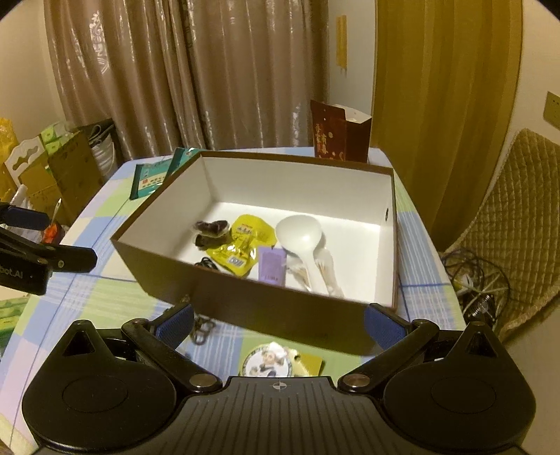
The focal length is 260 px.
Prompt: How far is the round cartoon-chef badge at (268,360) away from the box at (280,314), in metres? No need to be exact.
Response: 0.07m.

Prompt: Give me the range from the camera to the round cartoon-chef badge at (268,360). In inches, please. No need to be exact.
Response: 11in.

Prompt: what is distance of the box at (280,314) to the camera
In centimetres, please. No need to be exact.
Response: 26cm.

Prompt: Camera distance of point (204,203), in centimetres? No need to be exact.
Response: 49cm.

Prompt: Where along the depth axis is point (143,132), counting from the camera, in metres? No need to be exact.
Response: 1.39m.

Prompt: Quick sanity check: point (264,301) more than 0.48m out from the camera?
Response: No.

